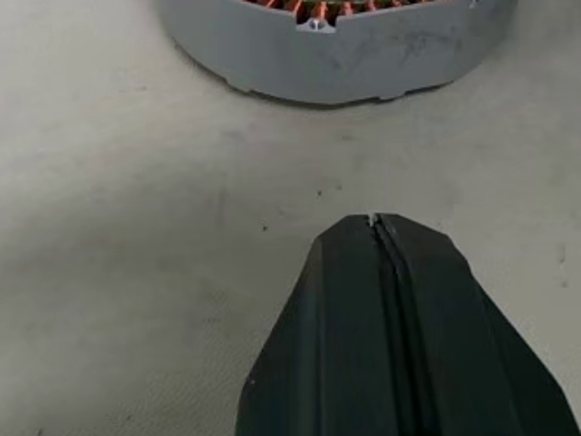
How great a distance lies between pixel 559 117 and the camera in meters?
0.154

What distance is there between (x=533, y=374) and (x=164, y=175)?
0.095 meters

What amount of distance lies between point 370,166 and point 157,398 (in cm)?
6.4

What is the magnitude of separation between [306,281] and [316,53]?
2.75 inches

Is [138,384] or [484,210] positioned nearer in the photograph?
[138,384]

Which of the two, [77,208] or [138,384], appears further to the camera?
[77,208]

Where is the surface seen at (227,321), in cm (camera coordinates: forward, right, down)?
(12.6, -1.1, 1.9)

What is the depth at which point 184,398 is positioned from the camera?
118mm

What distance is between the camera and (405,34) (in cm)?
13.6

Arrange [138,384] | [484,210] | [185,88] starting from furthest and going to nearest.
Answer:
[185,88] > [484,210] > [138,384]

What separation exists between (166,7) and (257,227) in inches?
2.25

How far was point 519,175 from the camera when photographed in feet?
0.476

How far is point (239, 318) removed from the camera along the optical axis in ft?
0.414

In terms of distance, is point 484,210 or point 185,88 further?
point 185,88

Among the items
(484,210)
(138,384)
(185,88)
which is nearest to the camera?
(138,384)

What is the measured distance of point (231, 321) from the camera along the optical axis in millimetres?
126

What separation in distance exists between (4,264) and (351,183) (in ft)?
0.228

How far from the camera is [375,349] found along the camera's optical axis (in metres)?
0.067

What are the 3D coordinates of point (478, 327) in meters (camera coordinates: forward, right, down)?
(0.070, 0.019, 0.011)

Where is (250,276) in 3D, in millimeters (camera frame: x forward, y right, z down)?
(131, -8, 11)

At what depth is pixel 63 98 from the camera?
0.159 m

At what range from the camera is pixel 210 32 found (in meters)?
0.146
